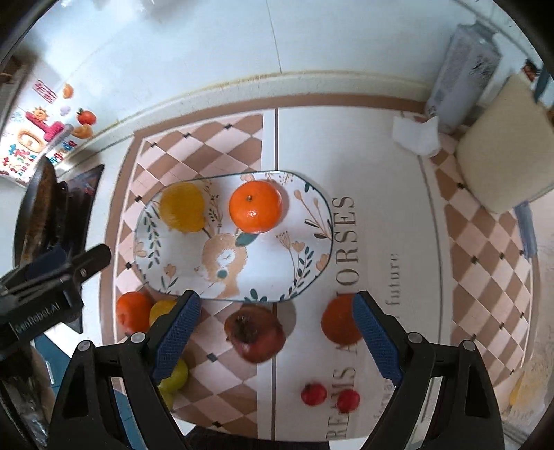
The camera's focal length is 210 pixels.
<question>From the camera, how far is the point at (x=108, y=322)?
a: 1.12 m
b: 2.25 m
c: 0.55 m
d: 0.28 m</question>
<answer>d</answer>
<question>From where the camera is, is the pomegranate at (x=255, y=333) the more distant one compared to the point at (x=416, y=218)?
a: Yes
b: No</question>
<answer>b</answer>
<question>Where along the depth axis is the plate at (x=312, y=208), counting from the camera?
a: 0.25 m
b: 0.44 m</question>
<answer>a</answer>
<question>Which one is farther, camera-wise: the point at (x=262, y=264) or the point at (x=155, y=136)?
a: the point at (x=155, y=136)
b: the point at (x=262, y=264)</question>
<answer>a</answer>
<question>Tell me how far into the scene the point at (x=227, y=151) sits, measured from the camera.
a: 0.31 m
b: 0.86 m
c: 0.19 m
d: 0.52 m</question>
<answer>a</answer>
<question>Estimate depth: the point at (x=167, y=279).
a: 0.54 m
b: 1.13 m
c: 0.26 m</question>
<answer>c</answer>
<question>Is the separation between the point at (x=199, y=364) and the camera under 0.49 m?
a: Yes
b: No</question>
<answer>a</answer>
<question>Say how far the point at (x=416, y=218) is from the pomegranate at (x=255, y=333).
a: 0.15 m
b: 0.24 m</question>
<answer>b</answer>
